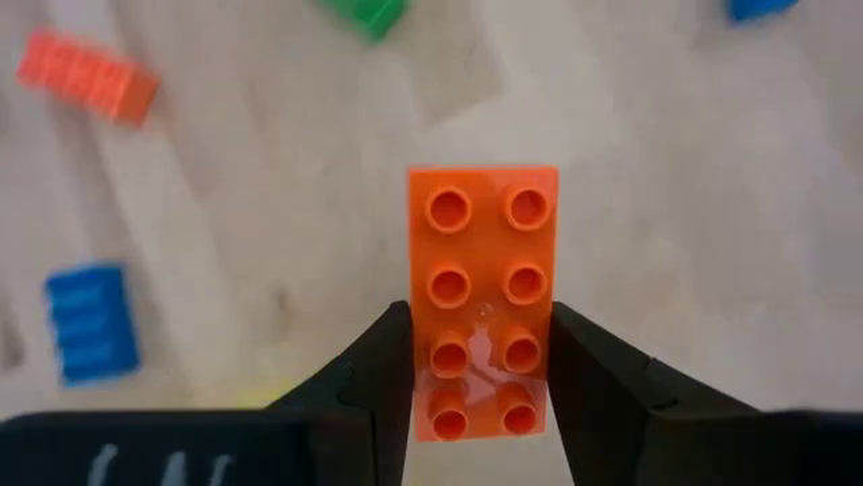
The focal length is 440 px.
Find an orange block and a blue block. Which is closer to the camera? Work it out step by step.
Orange block: at (483, 209), depth ≈ 8.9 cm
Blue block: at (85, 290), depth ≈ 23.5 cm
Depths: 8.9 < 23.5
Closer: orange block
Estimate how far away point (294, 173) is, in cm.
24.4
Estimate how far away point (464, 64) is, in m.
0.24
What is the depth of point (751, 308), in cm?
22.0
